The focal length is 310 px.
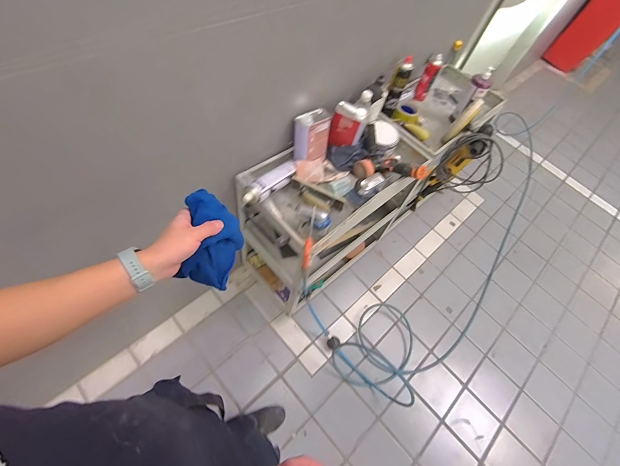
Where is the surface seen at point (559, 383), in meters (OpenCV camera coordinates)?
(1.191, 0.720, 1.471)

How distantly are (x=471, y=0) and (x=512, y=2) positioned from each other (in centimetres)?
111.2

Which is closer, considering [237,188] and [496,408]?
[237,188]

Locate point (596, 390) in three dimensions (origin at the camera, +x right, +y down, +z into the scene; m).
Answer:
(1.343, 0.739, 1.444)

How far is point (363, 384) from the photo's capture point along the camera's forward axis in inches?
55.97

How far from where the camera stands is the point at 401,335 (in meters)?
1.56

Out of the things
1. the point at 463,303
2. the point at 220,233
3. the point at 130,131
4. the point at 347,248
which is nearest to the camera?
the point at 220,233

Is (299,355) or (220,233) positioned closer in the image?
(220,233)

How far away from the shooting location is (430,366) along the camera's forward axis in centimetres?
150.1

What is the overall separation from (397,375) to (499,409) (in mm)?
499

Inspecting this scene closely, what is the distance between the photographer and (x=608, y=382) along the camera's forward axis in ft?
4.83

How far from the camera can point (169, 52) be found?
676 mm

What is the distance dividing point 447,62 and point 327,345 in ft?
4.99

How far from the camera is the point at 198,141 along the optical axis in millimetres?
879

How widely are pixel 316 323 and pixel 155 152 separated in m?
1.12

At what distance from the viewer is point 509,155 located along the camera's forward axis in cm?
233.4

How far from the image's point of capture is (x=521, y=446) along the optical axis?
54.25 inches

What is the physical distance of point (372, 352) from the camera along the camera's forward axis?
1.50 meters

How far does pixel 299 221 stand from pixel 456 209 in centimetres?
143.3

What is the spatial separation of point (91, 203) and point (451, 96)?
1.57 metres

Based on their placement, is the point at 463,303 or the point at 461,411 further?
the point at 463,303

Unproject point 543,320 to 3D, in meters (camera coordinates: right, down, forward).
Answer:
(1.280, 0.481, 1.693)

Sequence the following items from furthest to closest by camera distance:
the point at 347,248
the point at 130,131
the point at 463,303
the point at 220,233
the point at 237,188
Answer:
the point at 463,303 → the point at 347,248 → the point at 237,188 → the point at 130,131 → the point at 220,233
